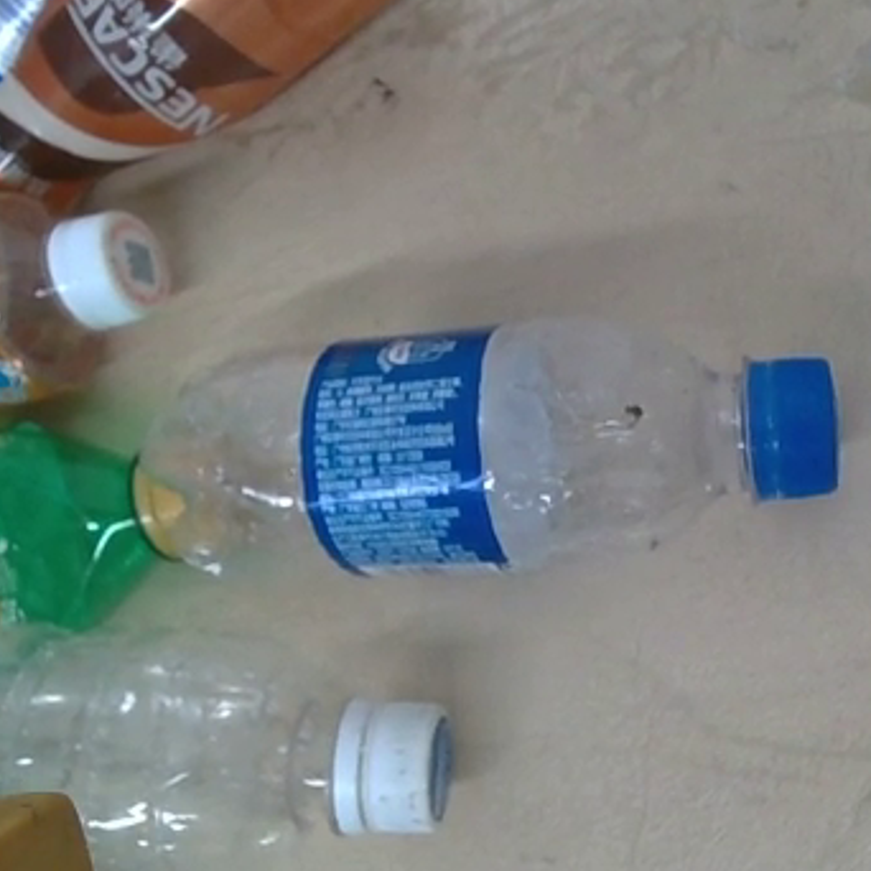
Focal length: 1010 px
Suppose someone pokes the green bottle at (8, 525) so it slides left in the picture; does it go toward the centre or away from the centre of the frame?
Away from the centre

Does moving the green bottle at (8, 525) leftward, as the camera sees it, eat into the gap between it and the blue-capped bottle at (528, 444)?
No

